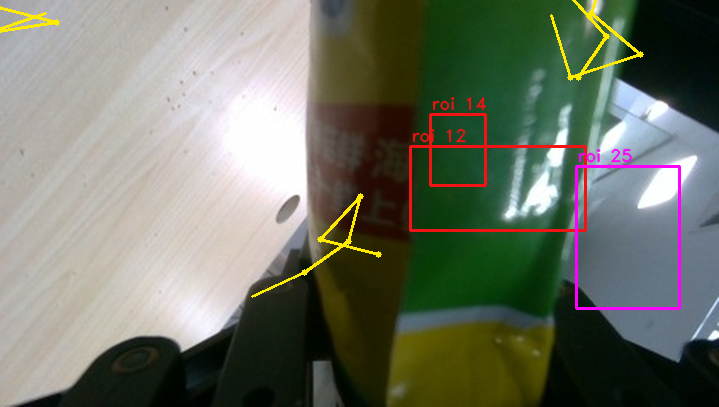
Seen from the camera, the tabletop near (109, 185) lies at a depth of 24.9cm.
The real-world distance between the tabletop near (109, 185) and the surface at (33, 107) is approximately 7.7cm.
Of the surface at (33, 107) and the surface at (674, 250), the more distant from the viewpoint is the surface at (674, 250).
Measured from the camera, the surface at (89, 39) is 18.1cm away.
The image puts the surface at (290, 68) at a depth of 33.9cm.
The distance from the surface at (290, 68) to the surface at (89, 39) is 17.9cm.
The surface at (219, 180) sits 35.6cm from the camera.
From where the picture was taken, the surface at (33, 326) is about 28.1cm away.
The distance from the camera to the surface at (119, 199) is 26.4cm.
